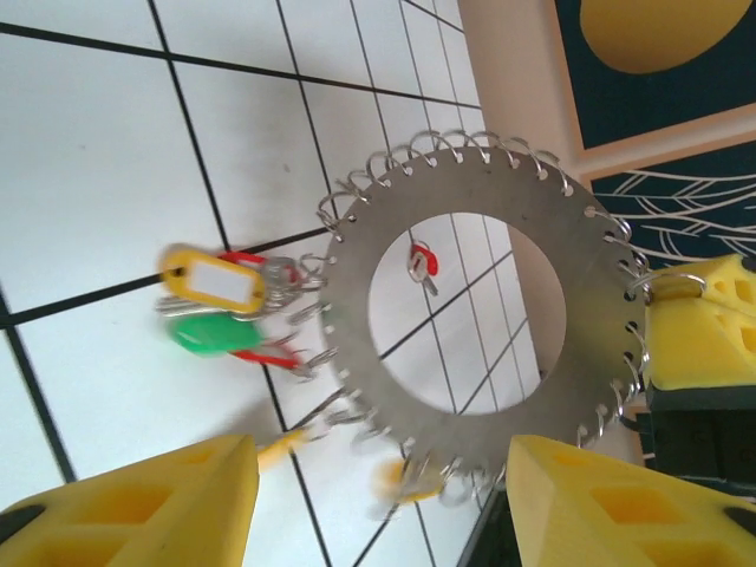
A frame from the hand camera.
Suppose the yellow tag at (195, 277) got nudged directly toward the silver key at (418, 262). Would it move to the left or right in the image? Answer: right
From the camera's view, to catch the silver key at (418, 262) before it topples sideways into the yellow tag at (195, 277), put the support on its right or left side? Answer: left
